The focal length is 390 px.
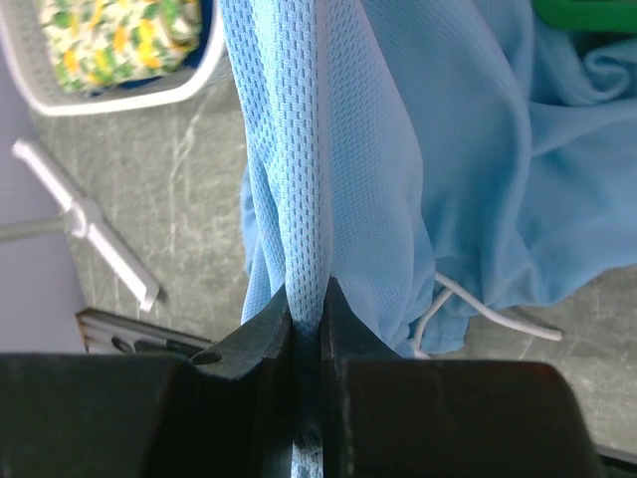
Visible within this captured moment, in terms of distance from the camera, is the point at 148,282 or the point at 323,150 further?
the point at 148,282

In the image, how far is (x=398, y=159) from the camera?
6.40 inches

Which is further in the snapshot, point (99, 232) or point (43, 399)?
point (99, 232)

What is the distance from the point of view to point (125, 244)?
0.574m

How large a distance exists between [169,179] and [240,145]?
13.3 cm

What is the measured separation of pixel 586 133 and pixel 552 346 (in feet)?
0.490

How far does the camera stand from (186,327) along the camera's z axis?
0.544 metres

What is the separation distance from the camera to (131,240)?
0.562 meters

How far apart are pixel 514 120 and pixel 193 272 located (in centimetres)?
40.6

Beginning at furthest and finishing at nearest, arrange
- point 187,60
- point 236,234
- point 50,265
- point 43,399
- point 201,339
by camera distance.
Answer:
1. point 50,265
2. point 201,339
3. point 236,234
4. point 187,60
5. point 43,399

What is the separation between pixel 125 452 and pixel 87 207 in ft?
2.130

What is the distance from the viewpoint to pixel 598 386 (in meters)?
0.271

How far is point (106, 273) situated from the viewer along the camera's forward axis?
63.7 cm

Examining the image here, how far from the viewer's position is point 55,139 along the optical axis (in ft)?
2.002

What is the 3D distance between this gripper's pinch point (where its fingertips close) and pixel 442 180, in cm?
14.4

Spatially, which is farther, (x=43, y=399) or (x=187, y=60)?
(x=187, y=60)

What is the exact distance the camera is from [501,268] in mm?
271

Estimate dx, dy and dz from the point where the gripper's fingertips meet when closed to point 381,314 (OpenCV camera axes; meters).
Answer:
(0.031, 0.018, 0.035)

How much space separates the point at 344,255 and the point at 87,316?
0.735 meters

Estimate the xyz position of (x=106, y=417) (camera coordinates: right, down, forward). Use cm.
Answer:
(-1.8, 1.4, 3.1)

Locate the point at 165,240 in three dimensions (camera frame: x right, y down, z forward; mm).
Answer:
(-211, 5, 514)

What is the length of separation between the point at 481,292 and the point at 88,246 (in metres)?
0.626

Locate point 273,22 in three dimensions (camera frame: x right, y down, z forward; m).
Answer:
(-0.011, -0.045, 0.082)

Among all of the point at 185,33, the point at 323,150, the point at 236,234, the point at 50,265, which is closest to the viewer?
the point at 323,150

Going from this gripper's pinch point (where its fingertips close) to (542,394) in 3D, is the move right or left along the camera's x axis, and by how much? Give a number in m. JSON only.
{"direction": "right", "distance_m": 0.023}

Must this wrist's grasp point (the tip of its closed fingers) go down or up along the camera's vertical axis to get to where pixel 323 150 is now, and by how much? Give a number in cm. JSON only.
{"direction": "up", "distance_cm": 3.9}

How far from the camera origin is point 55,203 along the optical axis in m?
0.691
